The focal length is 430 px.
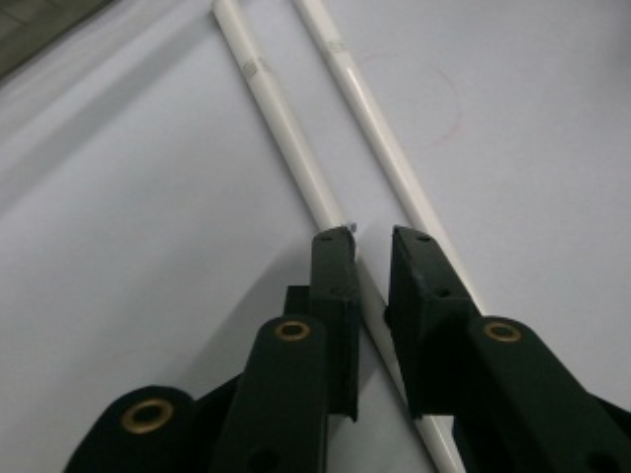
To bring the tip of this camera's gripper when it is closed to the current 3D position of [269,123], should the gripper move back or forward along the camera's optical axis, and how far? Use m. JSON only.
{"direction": "forward", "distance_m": 0.019}

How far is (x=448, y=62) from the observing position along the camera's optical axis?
14.9cm

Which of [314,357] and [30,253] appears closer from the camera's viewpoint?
[314,357]

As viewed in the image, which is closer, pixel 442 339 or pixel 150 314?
pixel 442 339

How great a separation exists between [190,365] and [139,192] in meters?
0.050

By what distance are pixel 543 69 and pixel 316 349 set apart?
144 millimetres

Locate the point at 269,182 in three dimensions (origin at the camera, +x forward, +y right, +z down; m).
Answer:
(0.125, -0.013, -0.016)

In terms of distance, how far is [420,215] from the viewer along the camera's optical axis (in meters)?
0.124

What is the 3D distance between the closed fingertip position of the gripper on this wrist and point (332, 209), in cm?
2.0

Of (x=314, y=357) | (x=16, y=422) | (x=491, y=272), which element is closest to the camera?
(x=314, y=357)

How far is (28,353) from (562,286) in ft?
0.461

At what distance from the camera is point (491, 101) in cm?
14.4

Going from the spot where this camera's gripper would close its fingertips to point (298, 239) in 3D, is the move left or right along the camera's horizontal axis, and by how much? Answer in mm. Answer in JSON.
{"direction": "left", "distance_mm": 19}

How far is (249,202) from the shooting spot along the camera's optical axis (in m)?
0.122

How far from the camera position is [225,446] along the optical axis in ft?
0.157

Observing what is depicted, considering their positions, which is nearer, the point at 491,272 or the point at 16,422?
the point at 16,422

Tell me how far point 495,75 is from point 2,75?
0.155 m

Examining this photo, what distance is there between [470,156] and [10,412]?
13.9 cm

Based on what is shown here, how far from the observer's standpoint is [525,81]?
0.149 meters

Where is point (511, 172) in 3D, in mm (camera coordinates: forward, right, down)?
(134, 63, -20)

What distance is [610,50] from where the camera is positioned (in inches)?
6.27

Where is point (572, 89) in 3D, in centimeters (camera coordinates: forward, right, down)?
(15.0, 9.3, -5.3)

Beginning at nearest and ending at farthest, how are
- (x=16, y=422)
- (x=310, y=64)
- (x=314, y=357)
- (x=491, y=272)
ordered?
(x=314, y=357), (x=16, y=422), (x=491, y=272), (x=310, y=64)

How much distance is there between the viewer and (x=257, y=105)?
134 mm

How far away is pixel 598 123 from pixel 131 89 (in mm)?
156

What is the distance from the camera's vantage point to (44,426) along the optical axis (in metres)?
0.097

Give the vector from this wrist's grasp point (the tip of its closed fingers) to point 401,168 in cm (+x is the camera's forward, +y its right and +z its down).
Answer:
(1.7, 1.2, -2.8)
